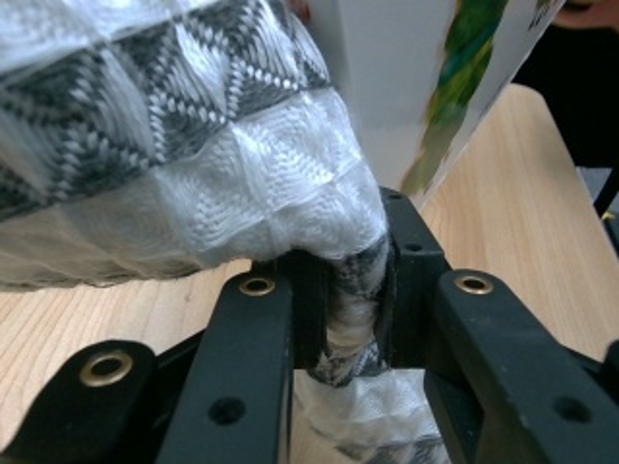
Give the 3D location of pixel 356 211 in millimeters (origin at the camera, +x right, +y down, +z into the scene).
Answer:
(8, -4, 74)

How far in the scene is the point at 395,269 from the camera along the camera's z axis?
82 mm

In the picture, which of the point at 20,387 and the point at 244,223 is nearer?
the point at 244,223

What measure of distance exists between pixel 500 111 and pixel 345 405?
36.6cm

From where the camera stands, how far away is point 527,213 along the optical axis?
0.279 meters

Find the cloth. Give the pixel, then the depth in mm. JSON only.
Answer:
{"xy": [144, 145], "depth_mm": 56}

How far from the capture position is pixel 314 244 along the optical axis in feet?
0.243

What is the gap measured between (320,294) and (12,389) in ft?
0.514

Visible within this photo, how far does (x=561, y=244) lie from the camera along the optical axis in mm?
259

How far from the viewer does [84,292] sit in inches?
8.07

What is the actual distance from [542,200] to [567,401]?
0.916 feet

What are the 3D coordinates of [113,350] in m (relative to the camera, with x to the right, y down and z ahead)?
(-0.030, 0.018, 0.064)

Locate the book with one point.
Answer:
(426, 80)

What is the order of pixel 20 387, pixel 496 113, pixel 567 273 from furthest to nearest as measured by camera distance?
pixel 496 113, pixel 567 273, pixel 20 387

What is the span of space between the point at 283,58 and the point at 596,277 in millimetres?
252

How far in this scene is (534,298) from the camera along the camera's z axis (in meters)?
0.225

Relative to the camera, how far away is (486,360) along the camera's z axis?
5.6cm

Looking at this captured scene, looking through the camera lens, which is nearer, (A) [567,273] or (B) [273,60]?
(B) [273,60]

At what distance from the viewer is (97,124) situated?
5.3cm
